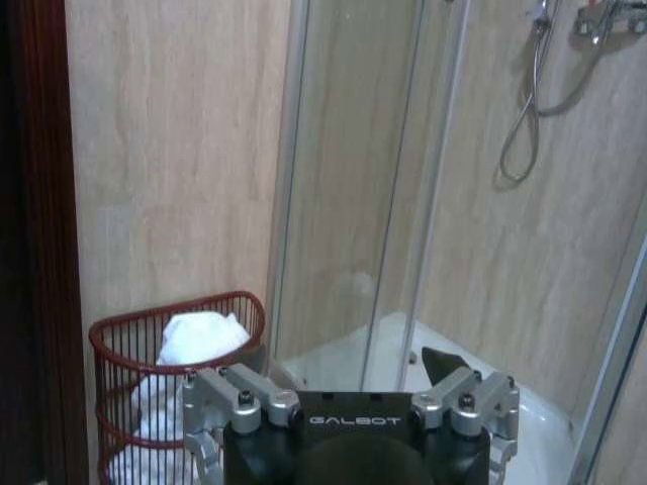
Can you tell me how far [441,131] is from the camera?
70.1cm

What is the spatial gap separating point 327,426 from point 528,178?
141.6 cm

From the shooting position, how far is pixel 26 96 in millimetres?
612

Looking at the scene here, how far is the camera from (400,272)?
0.782 meters

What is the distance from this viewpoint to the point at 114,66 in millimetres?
697

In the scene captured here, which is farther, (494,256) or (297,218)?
(494,256)

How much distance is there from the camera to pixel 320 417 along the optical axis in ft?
0.487

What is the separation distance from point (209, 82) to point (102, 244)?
1.257 feet

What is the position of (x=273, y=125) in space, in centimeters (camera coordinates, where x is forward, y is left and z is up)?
(96.6, 16.1, 26.3)

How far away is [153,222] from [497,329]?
132.2cm

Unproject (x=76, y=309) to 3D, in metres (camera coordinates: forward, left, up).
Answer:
(0.735, 0.565, -0.108)

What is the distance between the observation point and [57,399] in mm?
781

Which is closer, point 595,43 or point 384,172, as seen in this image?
point 384,172

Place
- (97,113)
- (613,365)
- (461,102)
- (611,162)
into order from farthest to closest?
(461,102)
(611,162)
(613,365)
(97,113)

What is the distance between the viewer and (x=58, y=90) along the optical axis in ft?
2.062

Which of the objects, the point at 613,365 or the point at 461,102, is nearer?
the point at 613,365

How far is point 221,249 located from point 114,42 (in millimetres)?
440

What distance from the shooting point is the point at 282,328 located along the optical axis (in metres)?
1.075

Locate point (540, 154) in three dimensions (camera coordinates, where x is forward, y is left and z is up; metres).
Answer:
(1.267, -0.814, 0.264)

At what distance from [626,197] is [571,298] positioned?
12.04 inches

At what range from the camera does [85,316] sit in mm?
765

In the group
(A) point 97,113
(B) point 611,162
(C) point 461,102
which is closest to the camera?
(A) point 97,113

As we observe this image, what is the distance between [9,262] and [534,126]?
1645 mm
